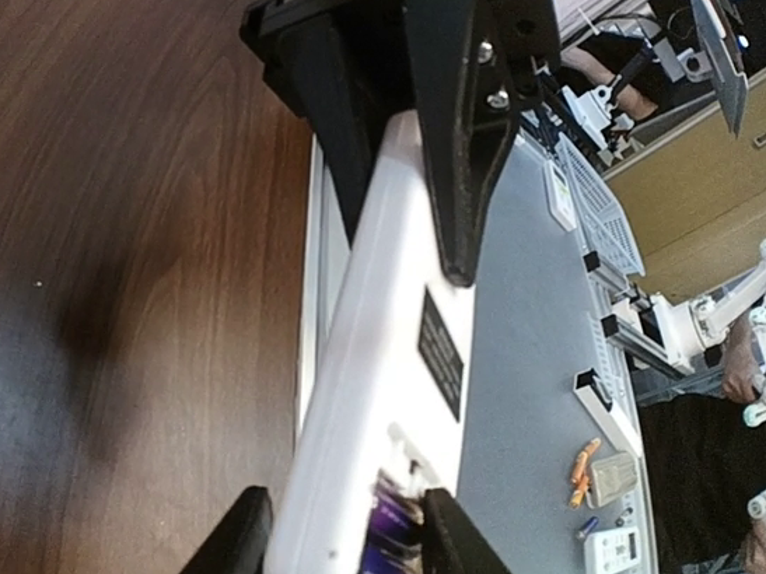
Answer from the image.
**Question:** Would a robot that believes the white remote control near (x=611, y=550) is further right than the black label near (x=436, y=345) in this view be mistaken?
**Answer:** no

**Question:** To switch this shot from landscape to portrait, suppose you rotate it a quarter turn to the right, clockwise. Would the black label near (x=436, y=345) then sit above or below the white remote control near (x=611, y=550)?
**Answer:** above

